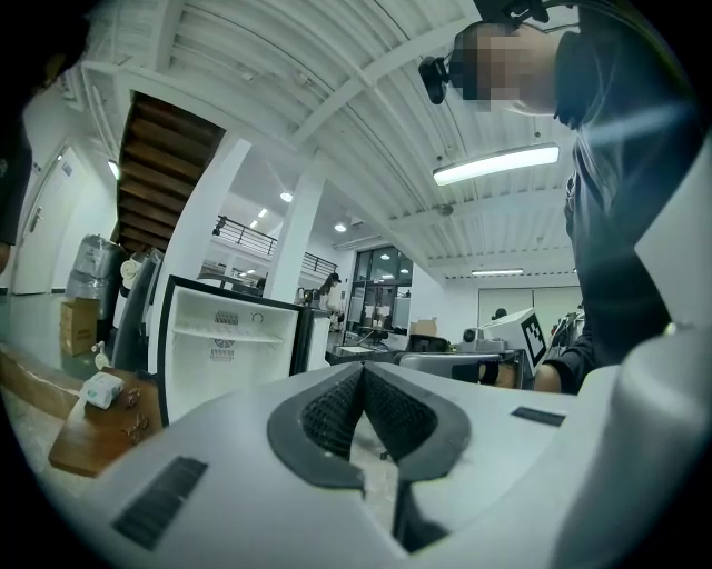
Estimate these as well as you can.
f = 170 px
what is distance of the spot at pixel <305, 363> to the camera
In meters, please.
0.55
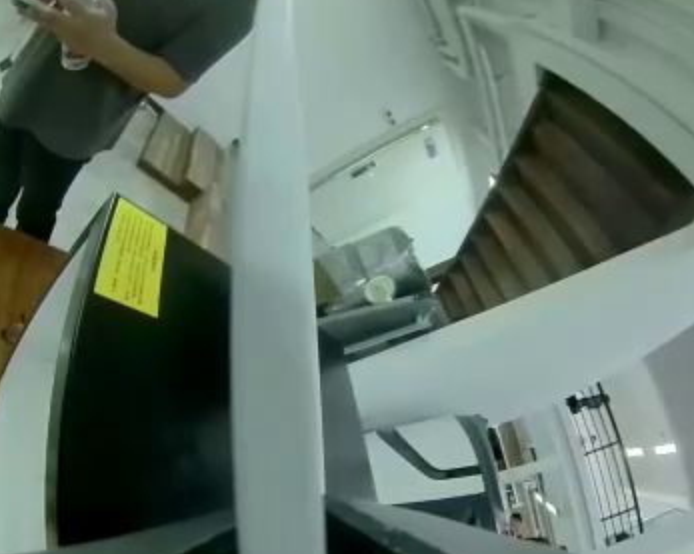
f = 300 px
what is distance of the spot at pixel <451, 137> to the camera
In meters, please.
3.51
